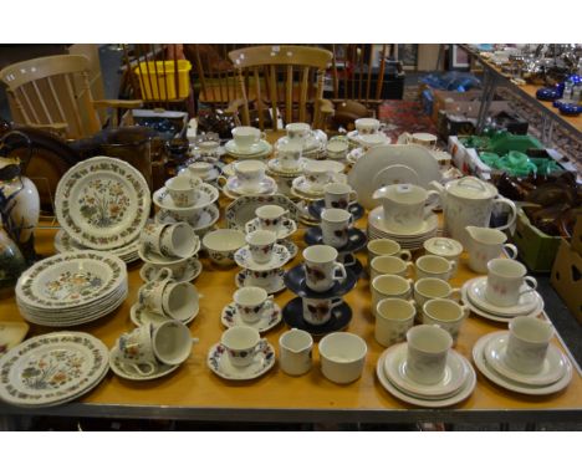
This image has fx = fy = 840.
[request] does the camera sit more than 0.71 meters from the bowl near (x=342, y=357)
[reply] yes
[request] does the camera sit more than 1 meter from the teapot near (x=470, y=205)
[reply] yes
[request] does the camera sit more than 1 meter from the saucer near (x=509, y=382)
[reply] yes
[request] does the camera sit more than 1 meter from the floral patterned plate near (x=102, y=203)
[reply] yes
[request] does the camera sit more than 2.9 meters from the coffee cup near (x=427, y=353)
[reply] no
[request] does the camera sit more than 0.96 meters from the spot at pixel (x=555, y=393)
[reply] yes
